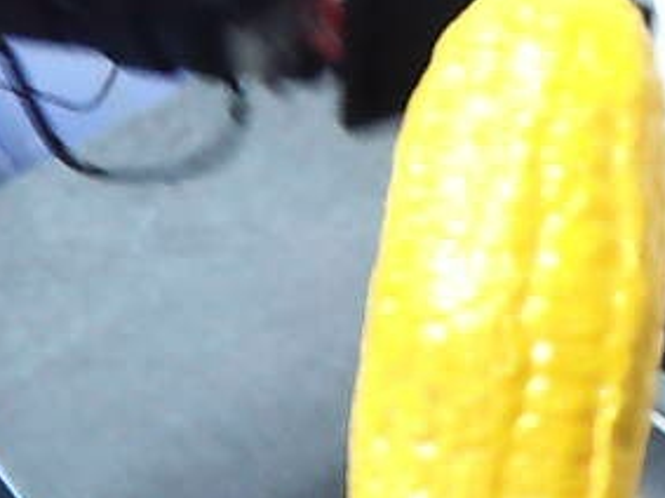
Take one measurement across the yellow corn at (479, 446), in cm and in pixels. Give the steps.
True size ≈ 3.2 cm
Edge pixels: (350, 438), (641, 456)
Apparent size = √((641 - 350)² + (456 - 438)²) = 292 px
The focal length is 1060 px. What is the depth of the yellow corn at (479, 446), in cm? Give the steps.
Depth = focal length × true size / apparent size = 1060 × 3.2 / 292 = 11.6 cm
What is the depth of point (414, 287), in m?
0.111
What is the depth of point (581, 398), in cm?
10.9
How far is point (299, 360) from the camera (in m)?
0.626
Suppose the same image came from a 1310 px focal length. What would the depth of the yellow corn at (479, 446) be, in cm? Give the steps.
Depth = focal length × true size / apparent size = 1310 × 3.2 / 292 = 14.4 cm
